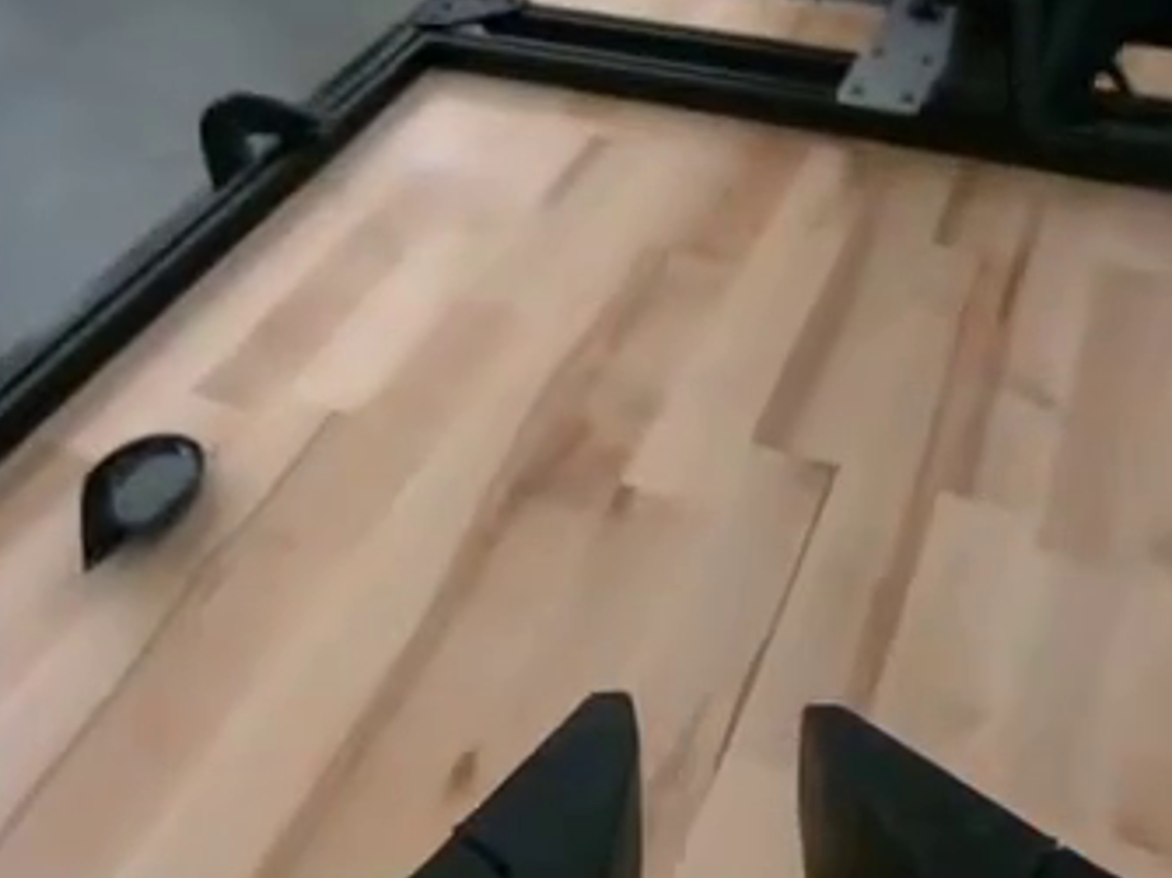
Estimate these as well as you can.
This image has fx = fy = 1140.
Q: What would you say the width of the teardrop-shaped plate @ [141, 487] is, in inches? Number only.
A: 2.3
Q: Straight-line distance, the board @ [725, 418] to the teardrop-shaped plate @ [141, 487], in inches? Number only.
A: 10.2
